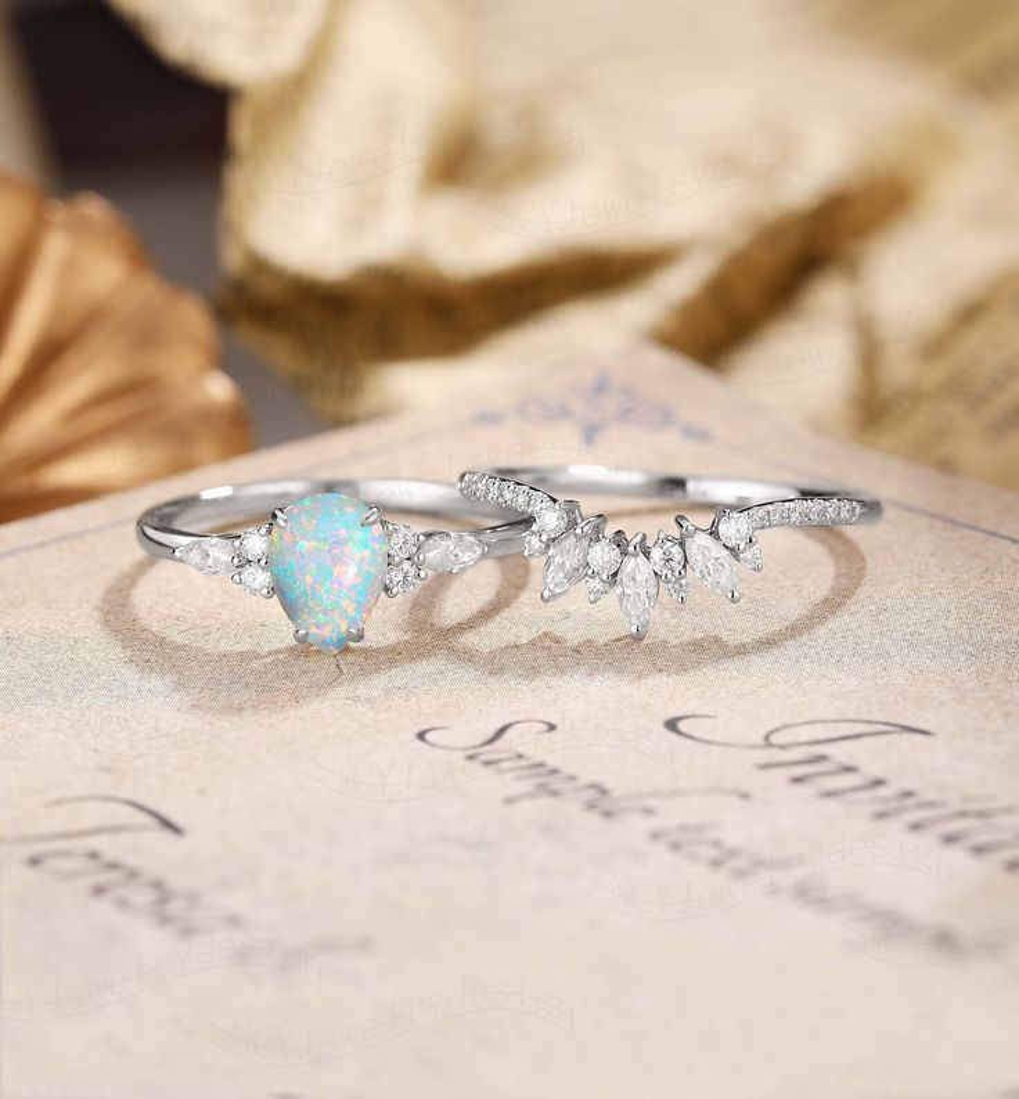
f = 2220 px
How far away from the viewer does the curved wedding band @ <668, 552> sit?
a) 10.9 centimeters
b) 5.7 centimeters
a
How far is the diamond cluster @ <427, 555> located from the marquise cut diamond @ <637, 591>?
1.0 centimeters
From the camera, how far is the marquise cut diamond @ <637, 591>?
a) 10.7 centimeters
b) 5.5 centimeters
a
